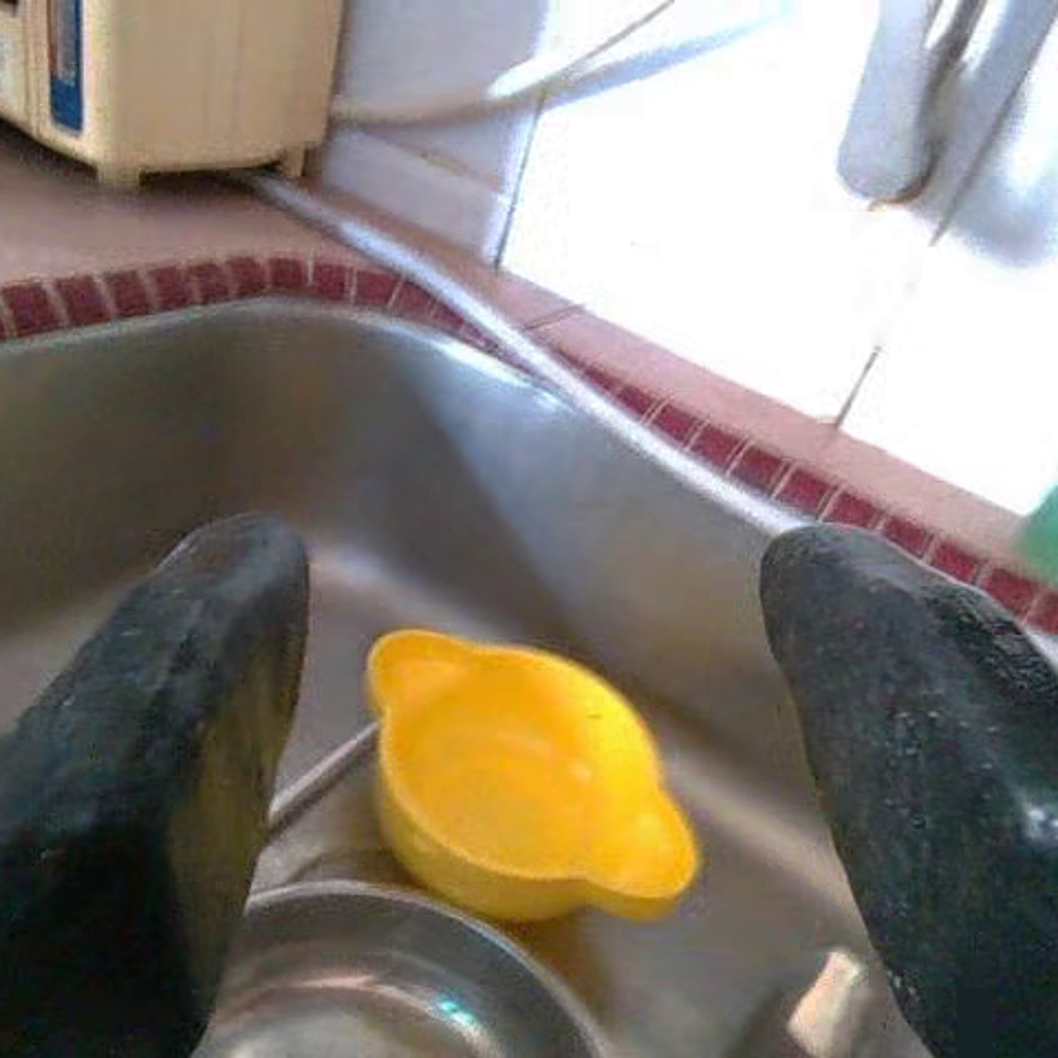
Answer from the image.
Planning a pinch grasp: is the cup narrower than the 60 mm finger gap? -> No.
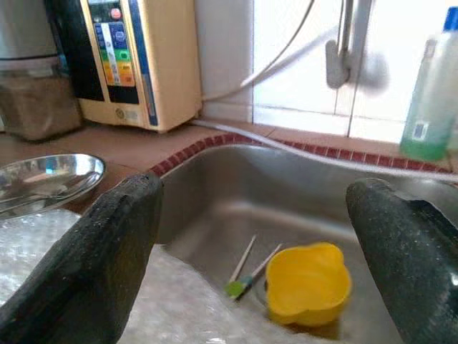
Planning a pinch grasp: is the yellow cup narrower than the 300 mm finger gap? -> Yes.
